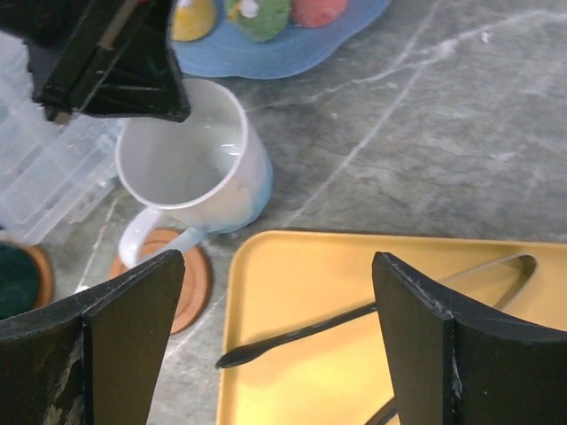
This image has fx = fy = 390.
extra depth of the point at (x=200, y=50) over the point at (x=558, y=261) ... 7.9 cm
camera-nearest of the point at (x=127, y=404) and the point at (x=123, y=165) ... the point at (x=127, y=404)
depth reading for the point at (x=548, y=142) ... 29.0 cm
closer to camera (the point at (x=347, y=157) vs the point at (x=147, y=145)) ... the point at (x=147, y=145)
